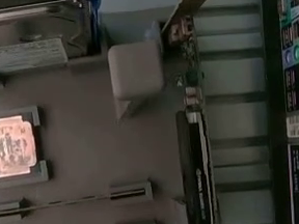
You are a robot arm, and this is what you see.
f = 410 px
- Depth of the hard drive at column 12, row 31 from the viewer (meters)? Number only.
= 0.233
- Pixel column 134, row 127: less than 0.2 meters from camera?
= No.
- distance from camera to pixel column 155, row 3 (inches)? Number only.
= 14.9
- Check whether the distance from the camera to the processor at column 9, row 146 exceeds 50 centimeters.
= No.
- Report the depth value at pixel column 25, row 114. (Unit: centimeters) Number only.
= 33.8
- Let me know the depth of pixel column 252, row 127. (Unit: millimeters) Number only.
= 380
